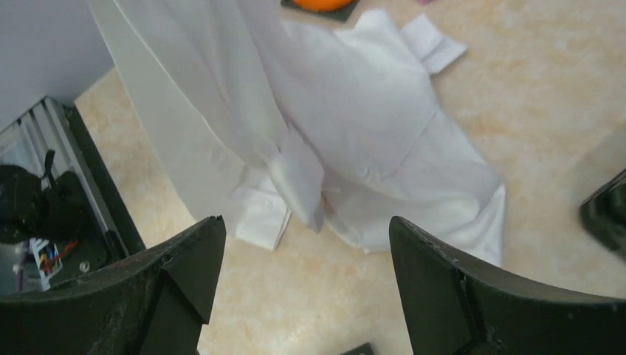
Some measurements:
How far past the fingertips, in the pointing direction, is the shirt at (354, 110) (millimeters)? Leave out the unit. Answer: 251
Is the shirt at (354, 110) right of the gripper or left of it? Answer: right
